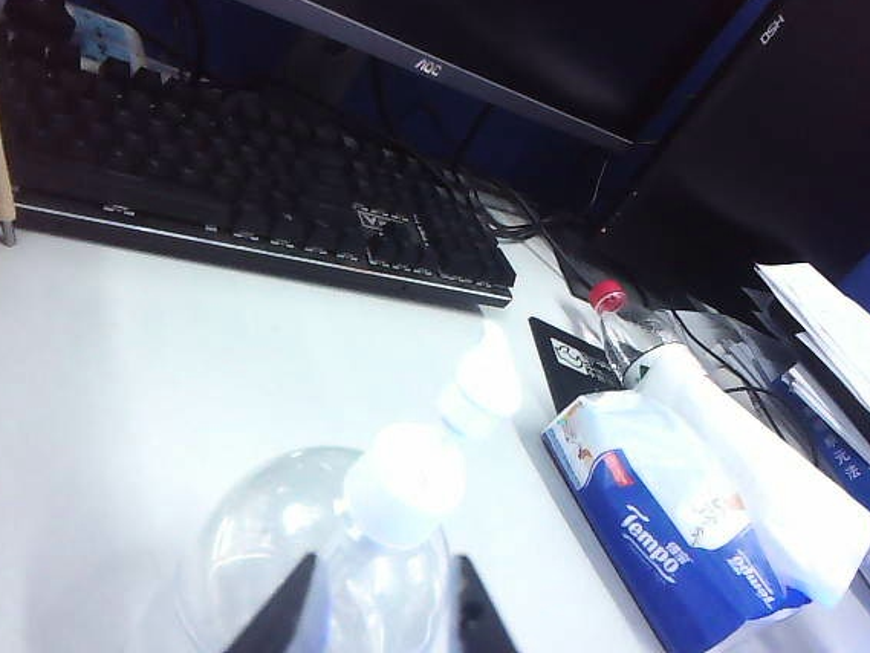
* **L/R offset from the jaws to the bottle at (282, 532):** left by 1.7 inches
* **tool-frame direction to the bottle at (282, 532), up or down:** down
